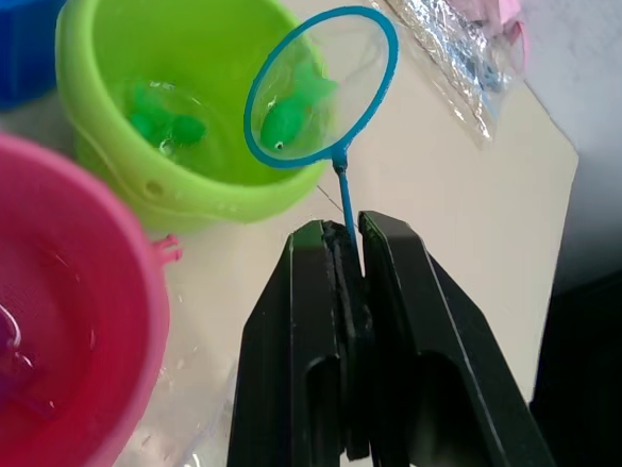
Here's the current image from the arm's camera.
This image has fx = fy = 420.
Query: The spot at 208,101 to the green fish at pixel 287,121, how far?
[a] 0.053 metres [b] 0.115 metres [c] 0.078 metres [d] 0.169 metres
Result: [c]
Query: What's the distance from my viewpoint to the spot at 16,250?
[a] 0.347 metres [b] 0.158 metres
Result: [b]
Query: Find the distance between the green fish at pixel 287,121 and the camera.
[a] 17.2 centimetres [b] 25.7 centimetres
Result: [a]
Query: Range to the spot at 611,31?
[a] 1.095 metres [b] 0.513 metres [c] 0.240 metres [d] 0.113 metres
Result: [b]
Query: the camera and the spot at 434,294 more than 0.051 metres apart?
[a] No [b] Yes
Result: [b]
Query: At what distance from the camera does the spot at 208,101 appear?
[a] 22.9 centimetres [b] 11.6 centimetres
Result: [a]
